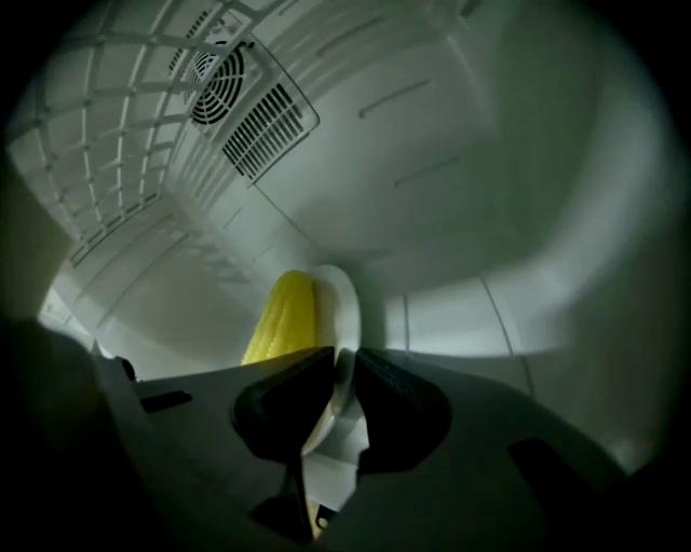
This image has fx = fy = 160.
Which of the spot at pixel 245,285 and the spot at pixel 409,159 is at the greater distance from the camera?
The spot at pixel 245,285.
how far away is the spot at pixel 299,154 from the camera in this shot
11.7 centimetres.
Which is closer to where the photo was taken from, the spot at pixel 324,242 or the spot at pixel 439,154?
The spot at pixel 439,154.
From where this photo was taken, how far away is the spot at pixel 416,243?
14.3 centimetres.
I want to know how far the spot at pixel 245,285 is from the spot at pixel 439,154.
29.8 centimetres.
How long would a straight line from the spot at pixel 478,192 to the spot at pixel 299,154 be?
14.8 centimetres.
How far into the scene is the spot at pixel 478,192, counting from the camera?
9.8 centimetres.
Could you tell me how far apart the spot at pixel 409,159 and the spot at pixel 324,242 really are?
11.2 centimetres.
